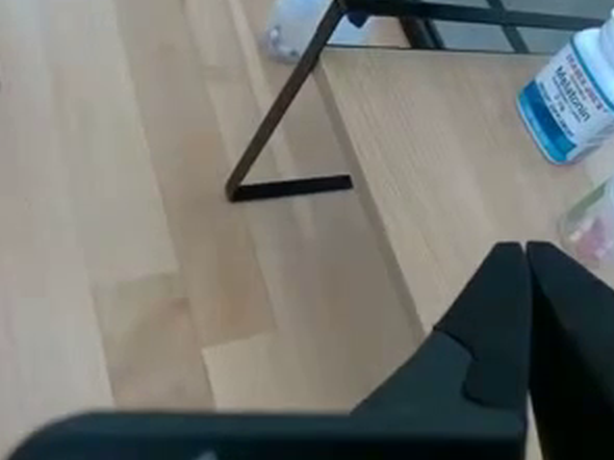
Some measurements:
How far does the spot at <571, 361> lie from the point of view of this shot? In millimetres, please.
Approximately 71 mm.
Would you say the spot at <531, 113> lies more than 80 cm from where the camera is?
No.
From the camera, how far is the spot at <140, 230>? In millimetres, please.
Approximately 422 mm.
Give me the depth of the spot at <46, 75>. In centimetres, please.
Approximately 44.8 cm.
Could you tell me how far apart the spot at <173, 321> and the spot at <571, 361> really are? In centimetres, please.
Approximately 34.8 cm.
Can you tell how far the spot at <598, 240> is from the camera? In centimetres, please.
Approximately 31.1 cm.
